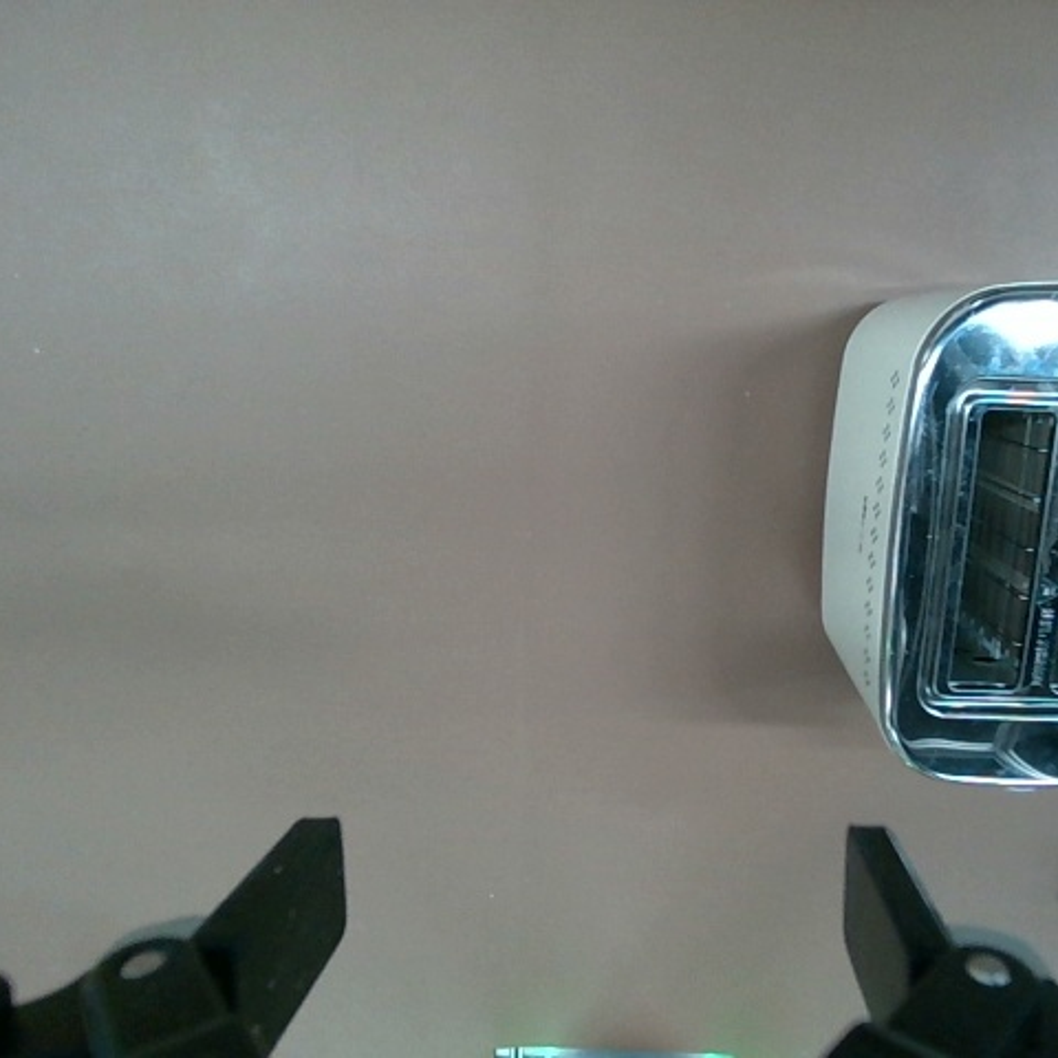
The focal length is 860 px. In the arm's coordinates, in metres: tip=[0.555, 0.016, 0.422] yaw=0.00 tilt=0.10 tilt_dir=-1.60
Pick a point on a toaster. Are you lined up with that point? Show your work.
Toaster: pixel (1028, 452)
Going straight down, the gripper lands at: (637, 490)
Gap right in the image ≈ 0.190 m
Gap up in the image ≈ 0.043 m
Image right, in the arm's axes = (cos(yaw), sin(yaw)) = (cos(0.00), sin(0.00)) = (1.000, 0.000)
Image up, in the arm's axes = (-sin(yaw), cos(yaw)) = (0.000, 1.000)
Move = gap right × image right + gap up × image up = 0.190 × (1.000, 0.000) + 0.043 × (0.000, 1.000) = (0.190, 0.043) m
New position = tip + move = (0.555, 0.016) + (0.190, 0.043) = (0.745, 0.059) m
Distance to move = √(0.190² + 0.043²) = 0.195 m
Lined up (within 0.02 m)? 0.195 ≥ 0.02, so no
